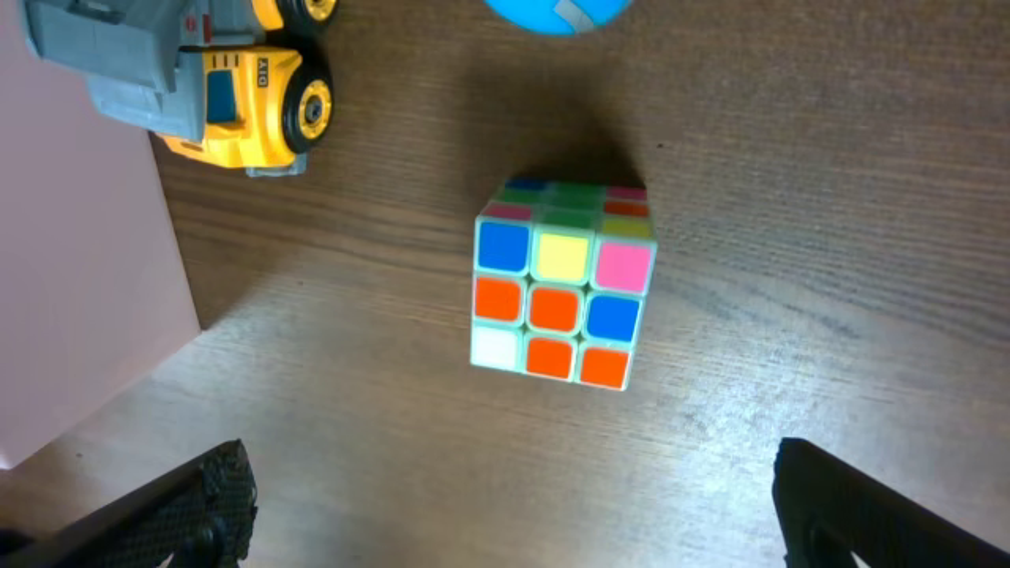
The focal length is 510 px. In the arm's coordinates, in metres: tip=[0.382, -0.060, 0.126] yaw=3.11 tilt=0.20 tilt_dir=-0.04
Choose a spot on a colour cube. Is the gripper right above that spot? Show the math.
Colour cube: at (565, 237)
Where the gripper would land: (548, 292)
Gap right in the picture ≈ 0.004 m
Gap up in the picture ≈ 0.019 m
Picture right, in the arm's axes = (cos(yaw), sin(yaw)) = (cos(3.11), sin(3.11)) = (-1.000, 0.032)
Picture up, in the arm's axes = (-sin(yaw), cos(yaw)) = (-0.032, -1.000)
Move = gap right × picture right + gap up × picture up = 0.004 × (-1.000, 0.032) + 0.019 × (-0.032, -1.000) = (-0.005, -0.019) m
New position = tip + move = (0.382, -0.060) + (-0.005, -0.019) = (0.377, -0.079) m
Distance to move = √((-0.005)² + (-0.019)²) = 0.01965 m
Lined up (within 0.02 m)? 0.01965 < 0.02, so yes
